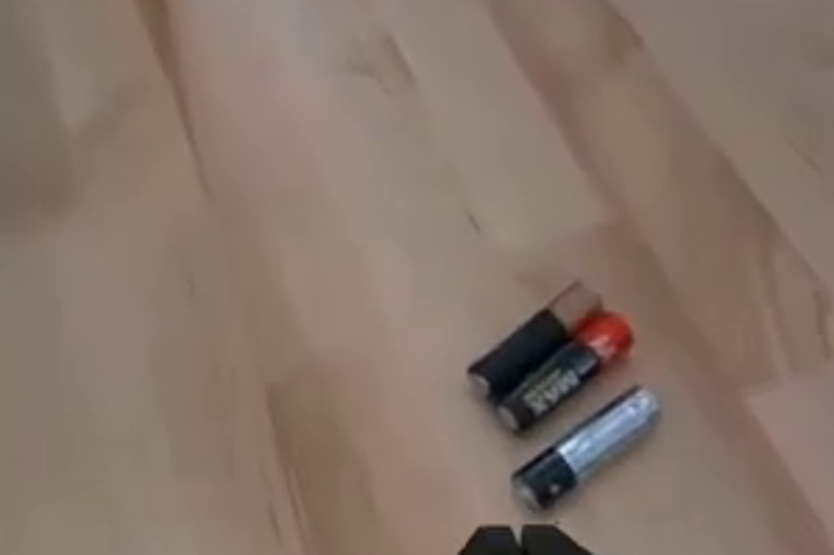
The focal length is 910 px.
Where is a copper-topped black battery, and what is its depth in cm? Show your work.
Position in the image: (517, 358)
Opposite edges: (476, 393), (589, 294)
Apparent span = sqrt((589 - 476)^2 + (393 - 294)^2) = 150 px
Physical span: about 4.9 cm
Depth = focal length * physical span / apparent span = 910 * 4.9 / 150 = 29.7 cm
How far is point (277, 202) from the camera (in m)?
0.333
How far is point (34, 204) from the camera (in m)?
0.340
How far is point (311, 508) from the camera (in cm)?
27.3
